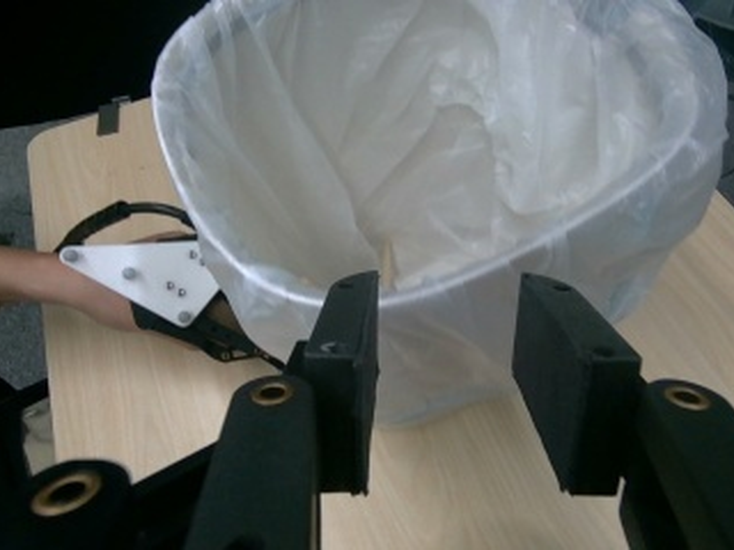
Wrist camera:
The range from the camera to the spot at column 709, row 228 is 42 cm.
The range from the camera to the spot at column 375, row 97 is 31 cm.
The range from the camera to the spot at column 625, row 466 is 7 cm.
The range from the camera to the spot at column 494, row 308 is 16 cm.
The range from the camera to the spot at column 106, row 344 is 42 cm.
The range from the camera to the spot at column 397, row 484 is 35 cm.
